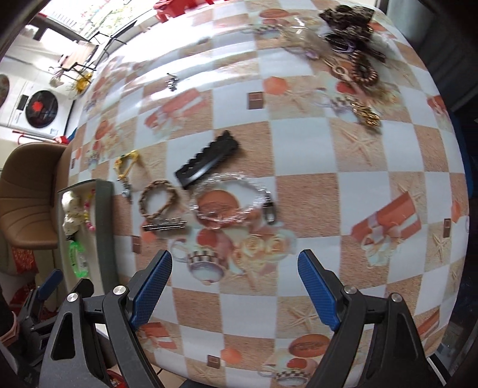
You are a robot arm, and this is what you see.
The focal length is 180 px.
Estimate the distance between the camera and the black hair clip at (224, 144). Use centimetres. Use a full sentence.

The black hair clip at (224, 144) sits 19.5 centimeters from the camera.

Looking at this picture, how long is the black hair clip at (224, 144) in centimetres? Use a full sentence.

Taking its longest dimension, the black hair clip at (224, 144) measures about 7.9 centimeters.

